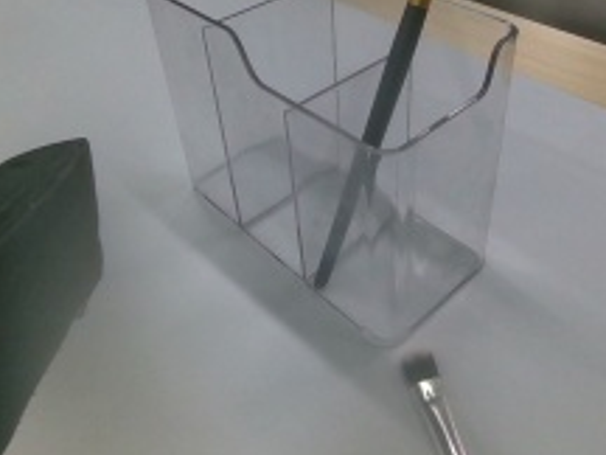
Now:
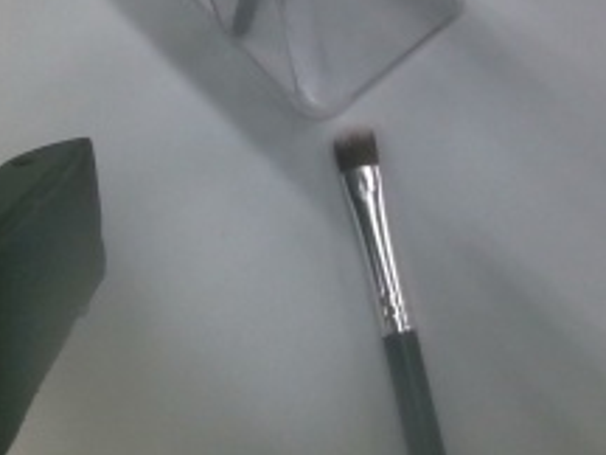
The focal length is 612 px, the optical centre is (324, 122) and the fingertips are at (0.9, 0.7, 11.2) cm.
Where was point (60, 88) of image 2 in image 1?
[174, 330]
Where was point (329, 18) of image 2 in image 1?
[392, 268]
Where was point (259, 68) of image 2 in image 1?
[337, 311]
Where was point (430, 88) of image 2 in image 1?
[469, 322]
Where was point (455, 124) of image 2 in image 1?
[494, 347]
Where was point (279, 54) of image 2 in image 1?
[353, 298]
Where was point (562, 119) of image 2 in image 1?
[574, 339]
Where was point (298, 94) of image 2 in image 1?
[369, 330]
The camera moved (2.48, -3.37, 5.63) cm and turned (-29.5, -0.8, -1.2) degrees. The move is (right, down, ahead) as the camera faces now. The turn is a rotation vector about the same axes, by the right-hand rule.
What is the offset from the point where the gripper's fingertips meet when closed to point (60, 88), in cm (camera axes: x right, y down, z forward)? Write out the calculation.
Match in image 1: (174, 330)
Lens distortion: small
With the camera's turn undone = (174, 330) rotated by (29.5, 0.8, 1.2) degrees = (187, 3)
Parallax in x = 187 - 60 = 127 px
Pixels from centre = 187 - 324 = -137 px
Depth = (focal length * move right - pixels from centre * move ahead) / parallax = (612 * 2.48 - (-137) * 5.63) / 127 = (1517.76 - (-771.31)) / 127 = 2289.07 / 127 = 18.0 cm
Right of the camera = (x - centre x) * depth / focal length = (60 - 324) * 18.0 / 612 = -7.8 cm
Down from the camera = (y - centre y) * depth / focal length = (88 - 122) * 18.0 / 612 = -1.0 cm
From the fingertips = (right, down, depth) - fingertips = (-7.8, -1.0, 18.0) - (0.9, 0.7, 11.2) = (-8.7, -1.7, 6.8) cm
Between the fingers? no
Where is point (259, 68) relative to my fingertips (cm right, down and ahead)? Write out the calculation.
Match in image 1: (337, 311)
Lens distortion: small
With the camera's turn undone = (337, 311) rotated by (29.5, 0.8, 1.2) degrees = (345, -12)
Parallax in x = 345 - 259 = 86 px
Pixels from centre = 345 - 324 = 21 px
Depth = (focal length * move right - pixels from centre * move ahead) / parallax = (612 * 2.48 - 21 * 5.63) / 86 = (1517.76 - 118.23) / 86 = 1399.53 / 86 = 16.3 cm
Right of the camera = (x - centre x) * depth / focal length = (259 - 324) * 16.3 / 612 = -1.7 cm
Down from the camera = (y - centre y) * depth / focal length = (68 - 122) * 16.3 / 612 = -1.4 cm
From the fingertips = (right, down, depth) - fingertips = (-1.7, -1.4, 16.3) - (0.9, 0.7, 11.2) = (-2.6, -2.1, 5.1) cm
Between the fingers? no
